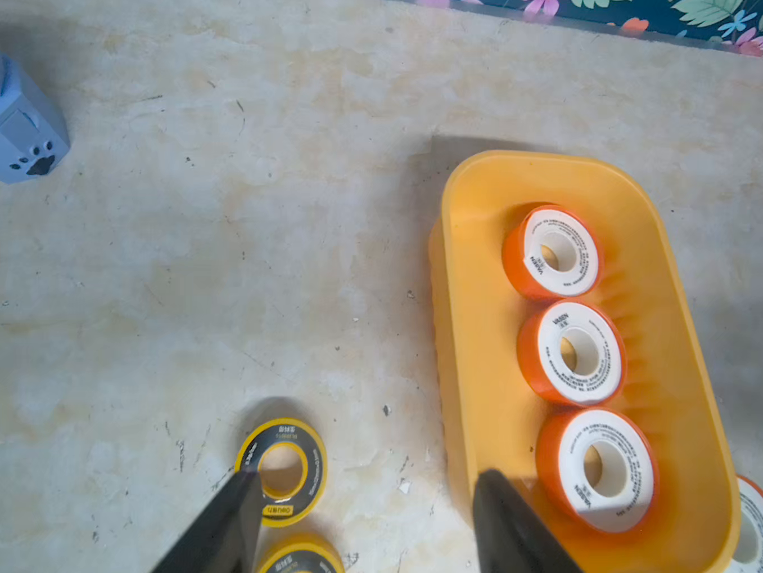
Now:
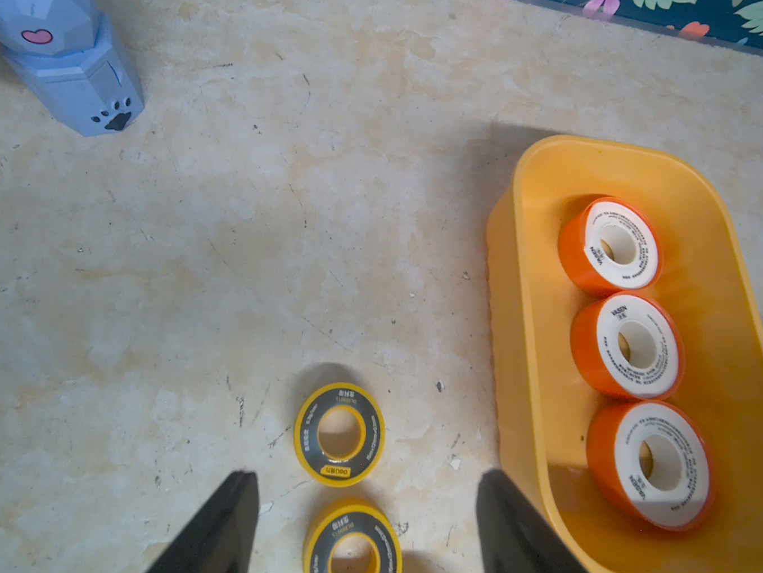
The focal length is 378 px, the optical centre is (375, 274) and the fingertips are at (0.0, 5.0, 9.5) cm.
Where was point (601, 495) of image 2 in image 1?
[551, 506]
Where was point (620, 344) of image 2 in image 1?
[563, 352]
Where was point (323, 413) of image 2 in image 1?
[262, 452]
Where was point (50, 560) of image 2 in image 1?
out of view
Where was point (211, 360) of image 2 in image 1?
[148, 406]
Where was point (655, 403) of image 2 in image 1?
[598, 409]
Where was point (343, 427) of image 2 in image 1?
[287, 463]
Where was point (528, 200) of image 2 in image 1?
[464, 215]
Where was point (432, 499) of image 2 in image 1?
[382, 526]
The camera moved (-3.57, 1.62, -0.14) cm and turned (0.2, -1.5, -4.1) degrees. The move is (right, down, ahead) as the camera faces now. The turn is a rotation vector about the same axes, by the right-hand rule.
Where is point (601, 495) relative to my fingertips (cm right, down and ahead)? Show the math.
In image 1: (551, 506)
Lens distortion: small
With the camera's turn undone = (551, 506) rotated by (-0.2, 1.5, 4.1) degrees = (546, 523)
Disparity in x = 546 - 601 = -55 px
Pixels from centre = 546 - 375 = 171 px
Depth = (focal length * move right - pixels from centre * move ahead) / disparity = (378 * (-3.57) - 171 * (-0.14)) / (-55) = (-1349.46 - (-23.94)) / (-55) = -1325.52 / (-55) = 24.1 cm
Right of the camera ~ 14.5 cm
Down from the camera ~ 13.2 cm
From the fingertips = (right, down, depth) - fingertips = (14.5, 13.2, 24.1) - (0.0, 5.0, 9.5) = (14.5, 8.2, 14.6) cm
Is that point where the fingertips would close? no
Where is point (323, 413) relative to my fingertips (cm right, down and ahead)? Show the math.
In image 1: (262, 452)
Lens distortion: small
With the camera's turn undone = (262, 452) rotated by (-0.2, 1.5, 4.1) degrees = (260, 444)
Disparity in x = 260 - 323 = -63 px
Pixels from centre = 260 - 375 = -115 px
Depth = (focal length * move right - pixels from centre * move ahead) / disparity = (378 * (-3.57) - (-115) * (-0.14)) / (-63) = (-1349.46 - 16.1) / (-63) = -1365.56 / (-63) = 21.7 cm
Right of the camera ~ -3.0 cm
Down from the camera ~ 7.5 cm
From the fingertips = (right, down, depth) - fingertips = (-3.0, 7.5, 21.7) - (0.0, 5.0, 9.5) = (-3.0, 2.5, 12.2) cm
Is that point where the fingertips would close? no
